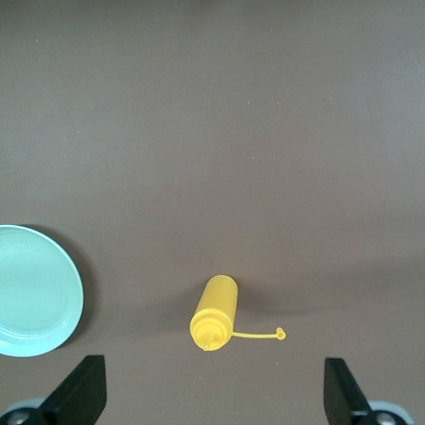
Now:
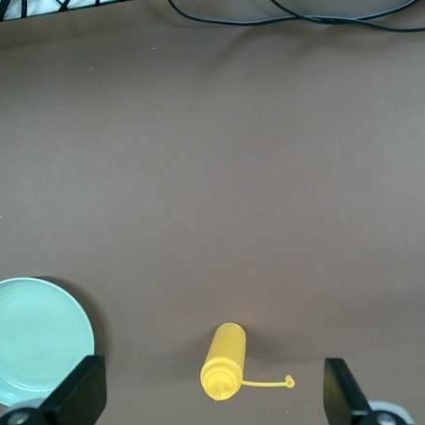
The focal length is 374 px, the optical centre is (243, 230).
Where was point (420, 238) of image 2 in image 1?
[421, 193]
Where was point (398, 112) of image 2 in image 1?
[407, 56]
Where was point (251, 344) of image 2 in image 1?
[242, 296]
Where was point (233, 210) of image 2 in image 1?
[226, 158]
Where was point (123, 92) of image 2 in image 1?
[108, 25]
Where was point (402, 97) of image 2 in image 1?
[412, 38]
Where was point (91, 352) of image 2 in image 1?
[80, 302]
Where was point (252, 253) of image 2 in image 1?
[246, 204]
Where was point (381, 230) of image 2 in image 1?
[380, 183]
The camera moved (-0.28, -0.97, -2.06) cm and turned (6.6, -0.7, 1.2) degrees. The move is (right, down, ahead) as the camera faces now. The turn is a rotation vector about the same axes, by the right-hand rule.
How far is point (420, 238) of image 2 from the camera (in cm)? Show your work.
Match in image 1: (421, 193)
Lens distortion: small
Without the rotation = (421, 193) rotated by (-6.6, 0.7, -1.2) degrees = (425, 232)
Parallax in y = 232 - 238 = -6 px, too small to triangulate
Depth by eye ≈ 53.7 cm
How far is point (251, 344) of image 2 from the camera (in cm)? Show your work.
Match in image 1: (242, 296)
Lens distortion: small
Without the rotation = (242, 296) rotated by (-6.6, 0.7, -1.2) degrees = (248, 342)
Parallax in x = 248 - 251 = -3 px, too small to triangulate
Depth by eye ≈ 55.4 cm
